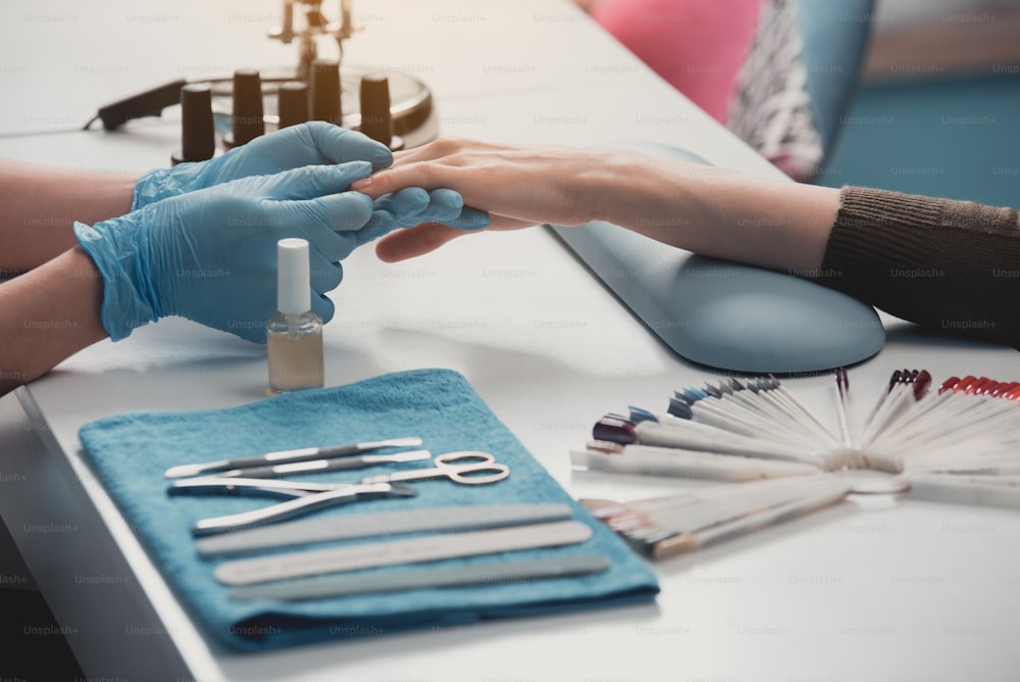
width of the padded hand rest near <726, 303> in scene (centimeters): 11
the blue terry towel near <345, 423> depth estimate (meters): 0.90
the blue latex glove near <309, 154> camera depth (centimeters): 108
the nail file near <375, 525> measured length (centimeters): 17
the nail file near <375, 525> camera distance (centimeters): 80
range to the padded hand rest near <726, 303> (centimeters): 100
